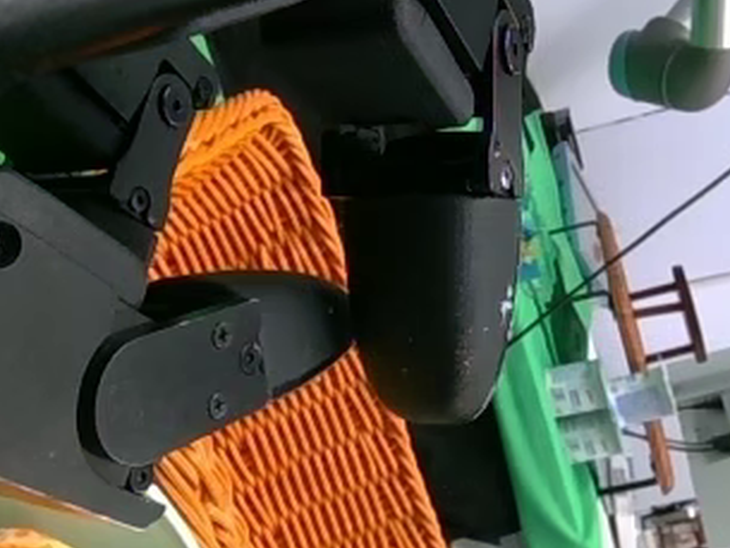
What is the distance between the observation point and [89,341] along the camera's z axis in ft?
0.323

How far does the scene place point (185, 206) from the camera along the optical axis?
386 mm

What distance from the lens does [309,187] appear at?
402 millimetres

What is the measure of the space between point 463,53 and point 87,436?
0.065 metres

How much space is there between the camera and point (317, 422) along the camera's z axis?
0.423 meters

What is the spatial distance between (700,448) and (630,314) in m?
0.423

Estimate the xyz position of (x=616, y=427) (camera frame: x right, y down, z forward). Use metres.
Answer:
(0.250, 0.151, 0.937)

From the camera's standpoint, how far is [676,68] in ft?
4.555

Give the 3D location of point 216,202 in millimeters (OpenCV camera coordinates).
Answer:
(-61, -30, 393)

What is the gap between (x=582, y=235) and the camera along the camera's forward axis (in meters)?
1.318

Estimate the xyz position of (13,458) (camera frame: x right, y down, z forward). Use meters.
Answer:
(-0.033, 0.017, 0.091)

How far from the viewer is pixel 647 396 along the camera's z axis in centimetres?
92.6

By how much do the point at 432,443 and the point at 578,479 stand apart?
16.8 centimetres

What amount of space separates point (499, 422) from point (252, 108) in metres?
0.605

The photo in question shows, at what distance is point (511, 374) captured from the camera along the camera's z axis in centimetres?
88.6

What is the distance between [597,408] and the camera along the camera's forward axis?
3.072ft
